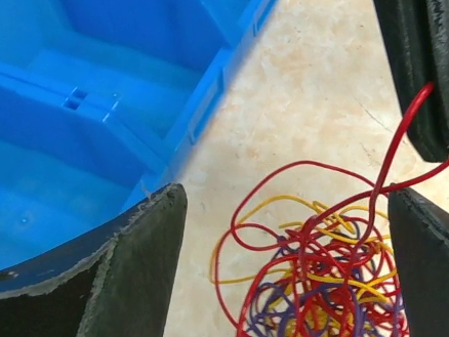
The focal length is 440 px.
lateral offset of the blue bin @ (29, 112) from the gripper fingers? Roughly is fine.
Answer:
The lateral offset of the blue bin @ (29, 112) from the gripper fingertips is 21 centimetres to the left.
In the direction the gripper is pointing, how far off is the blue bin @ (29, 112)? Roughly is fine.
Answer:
Along where the gripper points, the separation between its tips and the blue bin @ (29, 112) is 16 centimetres.
